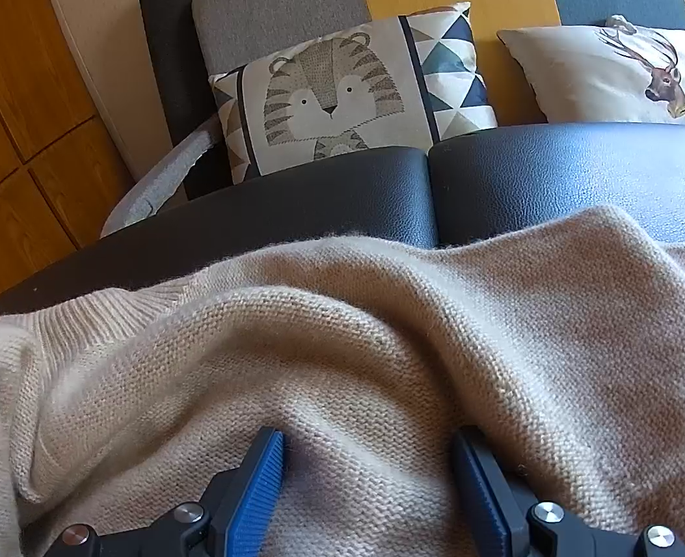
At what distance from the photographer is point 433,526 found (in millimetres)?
94

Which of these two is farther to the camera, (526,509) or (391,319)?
(391,319)

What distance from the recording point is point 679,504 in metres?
0.07

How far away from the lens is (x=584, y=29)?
553 millimetres

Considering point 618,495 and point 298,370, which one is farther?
point 298,370

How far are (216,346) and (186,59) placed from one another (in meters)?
0.96

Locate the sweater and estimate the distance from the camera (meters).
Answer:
(507,343), 0.126 meters

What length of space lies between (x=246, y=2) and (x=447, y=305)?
2.941ft

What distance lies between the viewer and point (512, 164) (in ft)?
0.85

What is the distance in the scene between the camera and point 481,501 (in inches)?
3.18

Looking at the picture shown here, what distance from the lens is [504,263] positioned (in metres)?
0.16

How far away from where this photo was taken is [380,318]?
140 millimetres

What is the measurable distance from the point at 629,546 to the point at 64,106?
1.41 m

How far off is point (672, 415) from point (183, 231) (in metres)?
0.35

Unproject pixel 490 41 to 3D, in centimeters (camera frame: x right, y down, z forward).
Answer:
(27.5, -47.6, 64.9)

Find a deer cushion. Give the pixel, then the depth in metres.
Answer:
[630,69], 0.507 metres

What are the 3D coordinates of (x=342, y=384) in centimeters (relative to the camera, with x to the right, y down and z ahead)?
(0.0, 3.4, 12.6)

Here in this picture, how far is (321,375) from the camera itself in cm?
13.0

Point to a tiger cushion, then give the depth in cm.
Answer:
(339, 95), 66.5 cm

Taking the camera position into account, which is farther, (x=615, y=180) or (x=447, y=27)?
(x=447, y=27)
